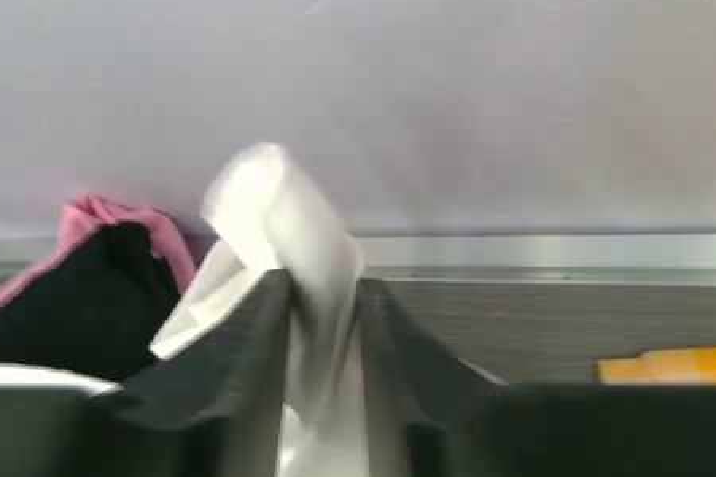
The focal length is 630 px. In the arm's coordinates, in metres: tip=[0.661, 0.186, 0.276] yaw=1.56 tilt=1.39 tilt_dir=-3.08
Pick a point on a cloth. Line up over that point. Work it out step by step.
Cloth: at (85, 213)
Where the gripper would land: (321, 292)
Gap right in the image: about -0.257 m
Gap up in the image: about 0.160 m
Image right, in the arm's axes = (cos(yaw), sin(yaw)) = (cos(1.56), sin(1.56)) = (0.011, 1.000)
Image up, in the arm's axes = (-sin(yaw), cos(yaw)) = (-1.000, 0.011)
Move = gap right * image right + gap up * image up = -0.257 * (0.011, 1.000) + 0.160 * (-1.000, 0.011) = (-0.163, -0.255) m
Goal = tip + move = (0.661, 0.186) + (-0.163, -0.255) = (0.498, -0.069) m
Distance to move = sqrt((-0.163)^2 + (-0.255)^2) = 0.303 m
Lined up to begin with (within 0.02 m)? 0.303 >= 0.02, so no
